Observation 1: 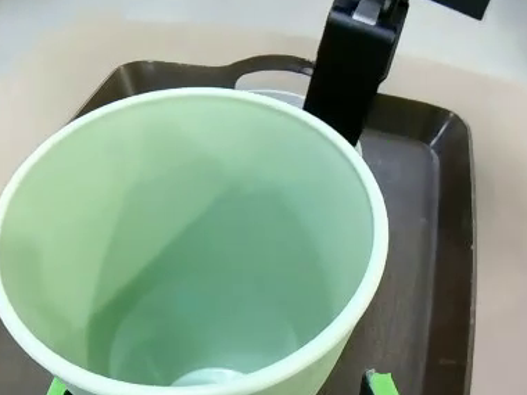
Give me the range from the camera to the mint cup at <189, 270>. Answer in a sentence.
The distance between the lens and the mint cup at <189, 270> is 15.6 centimeters.
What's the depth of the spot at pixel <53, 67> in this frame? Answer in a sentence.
Judging by eye, the spot at pixel <53, 67> is 46.5 centimeters from the camera.
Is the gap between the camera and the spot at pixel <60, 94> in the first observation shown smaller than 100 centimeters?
yes
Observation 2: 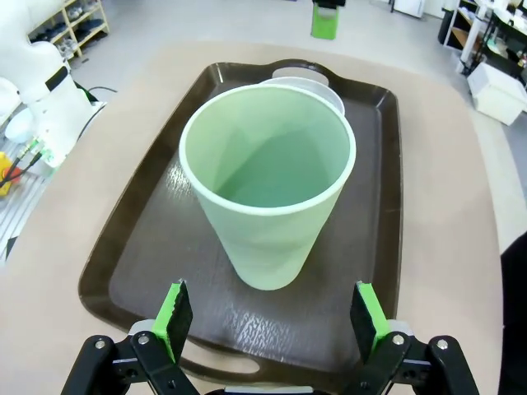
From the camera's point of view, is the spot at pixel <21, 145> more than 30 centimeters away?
yes
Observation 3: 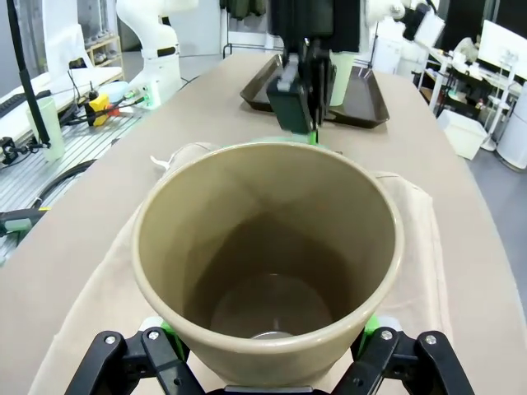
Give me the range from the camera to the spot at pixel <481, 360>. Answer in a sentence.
From the lens, the spot at pixel <481, 360> is about 20.1 centimeters away.
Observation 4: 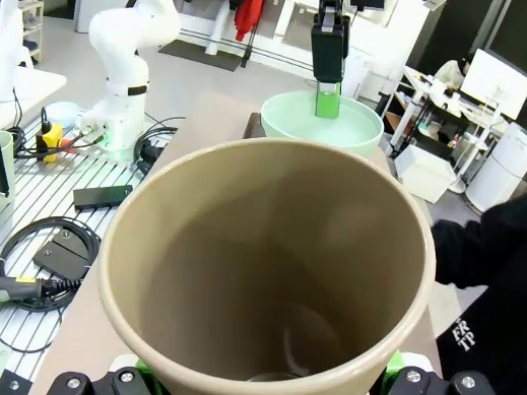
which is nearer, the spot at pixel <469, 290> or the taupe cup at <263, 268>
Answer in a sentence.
The nearer to the camera, of the spot at pixel <469, 290> and the taupe cup at <263, 268>, is the taupe cup at <263, 268>.
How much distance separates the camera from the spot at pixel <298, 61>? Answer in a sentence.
The z-distance from the camera to the spot at pixel <298, 61> is 424.2 centimeters.
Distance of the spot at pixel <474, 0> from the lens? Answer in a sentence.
From where the picture was taken, the spot at pixel <474, 0> is about 345.5 centimeters away.
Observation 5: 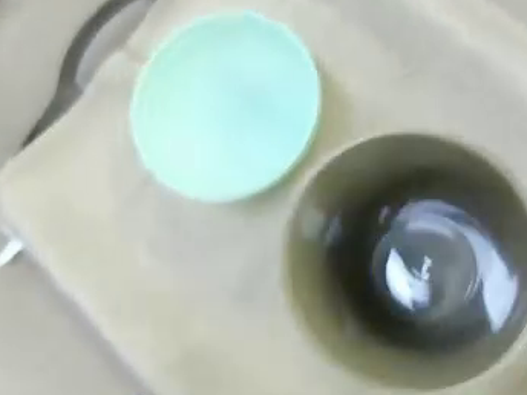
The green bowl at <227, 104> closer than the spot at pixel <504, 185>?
no
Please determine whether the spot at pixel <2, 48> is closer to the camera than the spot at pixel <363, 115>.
no
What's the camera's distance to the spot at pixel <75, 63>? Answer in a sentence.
The camera is separated from the spot at pixel <75, 63> by 38.2 centimeters.
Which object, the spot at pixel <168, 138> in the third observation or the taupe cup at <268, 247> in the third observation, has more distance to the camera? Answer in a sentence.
When the spot at pixel <168, 138> in the third observation and the taupe cup at <268, 247> in the third observation are compared by camera distance, the farther is the spot at pixel <168, 138> in the third observation.
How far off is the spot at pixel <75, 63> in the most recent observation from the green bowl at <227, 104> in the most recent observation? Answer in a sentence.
Taking depth into account, the green bowl at <227, 104> in the most recent observation and the spot at pixel <75, 63> in the most recent observation are 14.1 centimeters apart.
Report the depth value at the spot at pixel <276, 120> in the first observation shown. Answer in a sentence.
The camera sees the spot at pixel <276, 120> in the first observation shown at a depth of 12.3 centimeters.
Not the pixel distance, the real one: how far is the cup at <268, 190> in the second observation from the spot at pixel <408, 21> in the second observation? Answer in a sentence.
Between the cup at <268, 190> in the second observation and the spot at pixel <408, 21> in the second observation, the distance is 340.6 centimeters.
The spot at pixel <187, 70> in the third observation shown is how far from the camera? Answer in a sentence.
From the lens, the spot at pixel <187, 70> in the third observation shown is about 345.4 centimeters away.
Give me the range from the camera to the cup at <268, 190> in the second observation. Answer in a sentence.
The cup at <268, 190> in the second observation lies at roughly 24.1 centimeters from the camera.
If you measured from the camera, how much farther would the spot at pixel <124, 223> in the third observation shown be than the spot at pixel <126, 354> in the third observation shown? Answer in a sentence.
The extra depth of the spot at pixel <124, 223> in the third observation shown over the spot at pixel <126, 354> in the third observation shown is 22.6 centimeters.
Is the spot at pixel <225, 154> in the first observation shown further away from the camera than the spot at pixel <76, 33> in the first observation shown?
no
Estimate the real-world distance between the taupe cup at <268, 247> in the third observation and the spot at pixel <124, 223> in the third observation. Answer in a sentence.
Between the taupe cup at <268, 247> in the third observation and the spot at pixel <124, 223> in the third observation, the distance is 23.2 centimeters.
